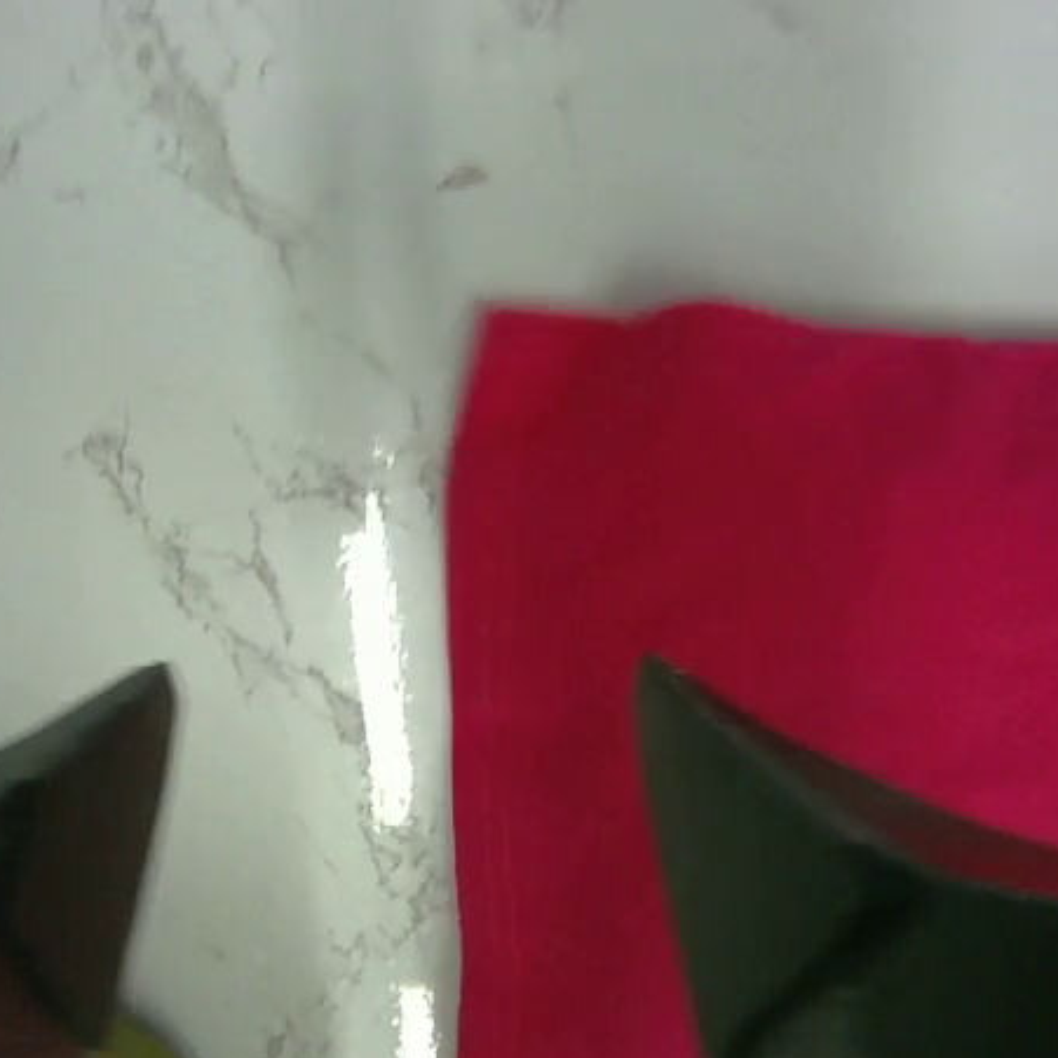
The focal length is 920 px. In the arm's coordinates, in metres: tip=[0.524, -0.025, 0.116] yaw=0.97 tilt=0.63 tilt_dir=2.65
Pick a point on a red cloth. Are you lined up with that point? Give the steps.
Red cloth: at (880, 533)
Where the gripper would land if it went straight down: (433, 551)
Offset right in the image ≈ 0.111 m
Offset up in the image ≈ 0.007 m
Image right, in the arm's axes = (cos(yaw), sin(yaw)) = (cos(0.97), sin(0.97)) = (0.565, 0.825)
Image up, in the arm's axes = (-sin(yaw), cos(yaw)) = (-0.825, 0.565)
Move = offset right × image right + offset up × image up = 0.111 × (0.565, 0.825) + 0.007 × (-0.825, 0.565) = (0.057, 0.096) m
Goal = tip + move = (0.524, -0.025) + (0.057, 0.096) = (0.581, 0.071) m
Length of the move = √(0.057² + 0.096²) = 0.112 m
Lined up (within 0.02 m)? 0.112 ≥ 0.02, so no
